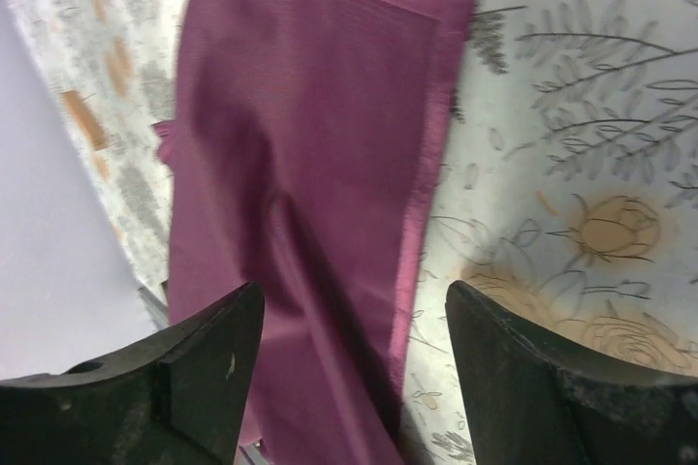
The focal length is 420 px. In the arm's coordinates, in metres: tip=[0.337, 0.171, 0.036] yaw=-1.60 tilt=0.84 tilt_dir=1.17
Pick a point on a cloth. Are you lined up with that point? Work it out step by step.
Cloth: pixel (305, 133)
Where the gripper would land if lowered vertically: (409, 253)
Gap right in the picture ≈ -0.060 m
Gap up in the picture ≈ 0.034 m
Picture right, in the arm's axes = (cos(yaw), sin(yaw)) = (cos(-1.60), sin(-1.60)) = (-0.029, -1.000)
Picture up, in the arm's axes = (-sin(yaw), cos(yaw)) = (1.000, -0.029)
Move = gap right × picture right + gap up × picture up = -0.060 × (-0.029, -1.000) + 0.034 × (1.000, -0.029) = (0.036, 0.059) m
New position = tip + move = (0.337, 0.171) + (0.036, 0.059) = (0.373, 0.230) m
Distance to move = √(0.036² + 0.059²) = 0.069 m
Lined up (within 0.02 m)? 0.069 ≥ 0.02, so no
